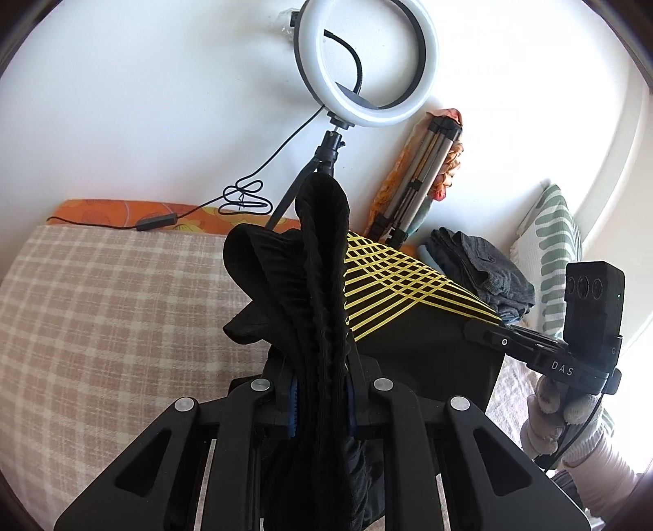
depth from camera for the spot at pixel <483, 170>
(in centimeters) Tell me briefly.

The depth is 48.4 centimeters.

As seen in the photo, which lies farther from the camera: the spot at pixel <186, 189> or the spot at pixel <510, 148>? Tell me briefly.

The spot at pixel <510, 148> is more distant.

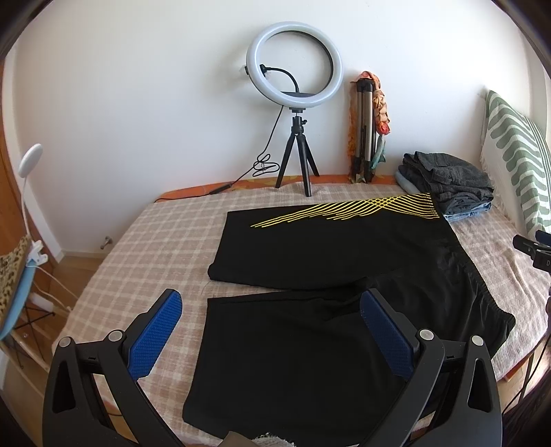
depth from camera for the spot at pixel <346, 107>
(in centimeters) Tell me briefly.

The depth is 50.5 centimeters.

As seen in the photo, which lies farther from the camera: the spot at pixel <239, 192> or the spot at pixel <276, 396>? Tell me briefly.

The spot at pixel <239, 192> is more distant.

